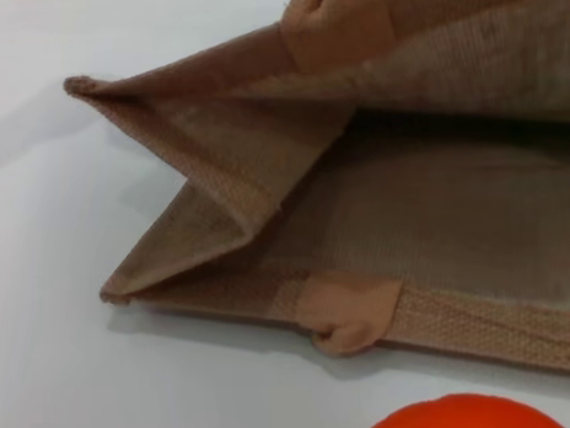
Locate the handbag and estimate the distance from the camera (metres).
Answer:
[491,213], 0.339 metres

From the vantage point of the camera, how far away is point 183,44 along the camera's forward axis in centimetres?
55.5

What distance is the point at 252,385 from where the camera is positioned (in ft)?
0.935

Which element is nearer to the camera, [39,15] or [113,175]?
[113,175]

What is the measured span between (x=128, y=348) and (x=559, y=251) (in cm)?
18.4

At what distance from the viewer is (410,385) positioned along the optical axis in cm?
28.1

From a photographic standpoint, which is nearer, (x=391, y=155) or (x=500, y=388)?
(x=500, y=388)

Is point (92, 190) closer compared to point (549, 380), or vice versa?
point (549, 380)

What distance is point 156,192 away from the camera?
1.301 feet

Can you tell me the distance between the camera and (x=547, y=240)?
322 millimetres

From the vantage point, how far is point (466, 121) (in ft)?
1.321

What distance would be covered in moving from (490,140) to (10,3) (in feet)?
1.481

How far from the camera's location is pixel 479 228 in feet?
1.088

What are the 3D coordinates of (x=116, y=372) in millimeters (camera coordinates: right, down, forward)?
(-67, 63, 295)

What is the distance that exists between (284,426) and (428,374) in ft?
0.193

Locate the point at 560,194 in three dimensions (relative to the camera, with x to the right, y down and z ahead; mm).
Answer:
(127, -9, 347)

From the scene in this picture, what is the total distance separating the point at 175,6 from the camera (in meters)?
0.621

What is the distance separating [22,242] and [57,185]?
0.165ft
